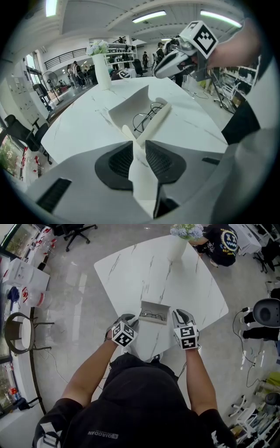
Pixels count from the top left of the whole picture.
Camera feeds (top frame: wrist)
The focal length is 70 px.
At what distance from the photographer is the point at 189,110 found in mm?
196

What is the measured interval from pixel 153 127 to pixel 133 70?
2741 mm

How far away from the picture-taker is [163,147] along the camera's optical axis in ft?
0.237

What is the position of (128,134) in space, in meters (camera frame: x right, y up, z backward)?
(-0.024, -0.056, -0.143)

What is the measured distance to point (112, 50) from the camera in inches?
84.28

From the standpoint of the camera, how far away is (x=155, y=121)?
0.173 m

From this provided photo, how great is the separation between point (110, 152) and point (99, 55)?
0.482 meters

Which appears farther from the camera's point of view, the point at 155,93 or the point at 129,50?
the point at 129,50

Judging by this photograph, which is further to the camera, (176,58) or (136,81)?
(136,81)

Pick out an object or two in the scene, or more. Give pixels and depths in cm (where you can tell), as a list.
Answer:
- case [129, 107]: 19.3 cm
- glasses [146, 117]

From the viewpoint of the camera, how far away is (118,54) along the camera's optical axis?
2384 mm

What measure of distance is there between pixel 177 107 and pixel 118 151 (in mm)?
227

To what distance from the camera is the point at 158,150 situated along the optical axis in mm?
70

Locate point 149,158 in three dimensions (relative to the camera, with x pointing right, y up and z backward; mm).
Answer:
(17, -75, -87)

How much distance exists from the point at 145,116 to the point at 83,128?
20.8cm

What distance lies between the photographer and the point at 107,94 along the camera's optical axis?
1.148ft

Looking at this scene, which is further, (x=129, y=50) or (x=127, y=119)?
(x=129, y=50)

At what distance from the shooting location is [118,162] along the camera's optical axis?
6.4 cm
